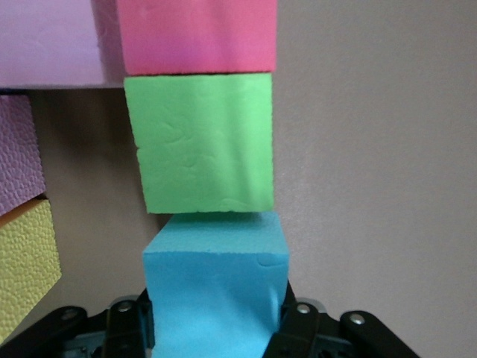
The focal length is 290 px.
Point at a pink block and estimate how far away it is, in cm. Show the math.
Position in the image: (171, 36)
Endpoints: (121, 37), (275, 37)
Span in the image = 275 - 121 = 154 px
Physical span: about 6.0 cm
Depth = focal length * physical span / span in the image = 290 * 6.0 / 154 = 11.3 cm
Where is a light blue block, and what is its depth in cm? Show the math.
Position in the image: (216, 266)
Endpoints: (146, 286), (286, 284)
Span in the image = sqrt((286 - 146)^2 + (286 - 284)^2) = 140 px
Physical span: about 5.7 cm
Depth = focal length * physical span / span in the image = 290 * 5.7 / 140 = 11.8 cm
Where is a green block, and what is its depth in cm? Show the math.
Position in the image: (203, 127)
Endpoints: (198, 76), (200, 211)
Span in the image = sqrt((200 - 198)^2 + (211 - 76)^2) = 135 px
Physical span: about 5.8 cm
Depth = focal length * physical span / span in the image = 290 * 5.8 / 135 = 12.5 cm
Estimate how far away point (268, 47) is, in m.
0.12
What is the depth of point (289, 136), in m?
0.18
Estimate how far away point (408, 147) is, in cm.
19.1
